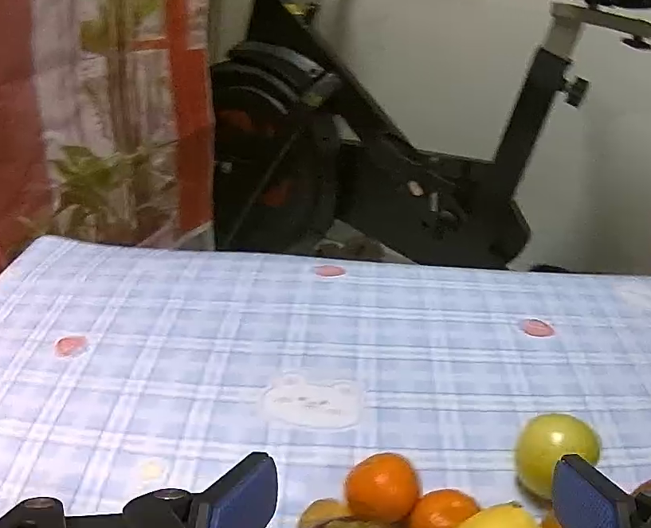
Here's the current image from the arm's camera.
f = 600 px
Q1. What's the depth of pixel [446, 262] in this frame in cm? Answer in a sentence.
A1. The distance from the camera to pixel [446, 262] is 113.0 cm.

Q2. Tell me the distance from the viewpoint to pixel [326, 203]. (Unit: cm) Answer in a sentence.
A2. Pixel [326, 203] is at a depth of 120.8 cm.

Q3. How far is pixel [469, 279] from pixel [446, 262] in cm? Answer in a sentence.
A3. The segment joining pixel [469, 279] and pixel [446, 262] has a length of 65.4 cm.

